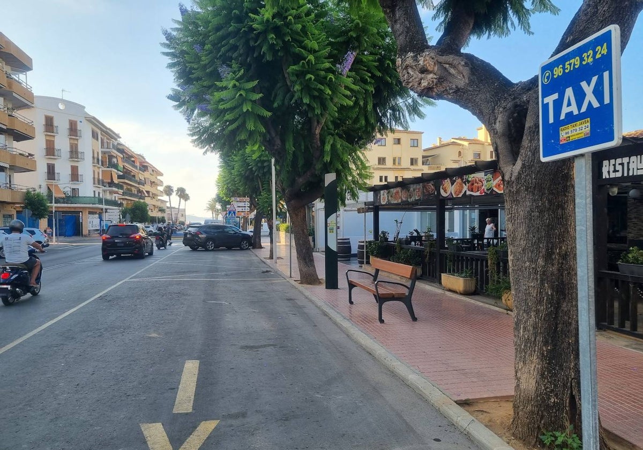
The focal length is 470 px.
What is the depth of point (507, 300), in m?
8.953
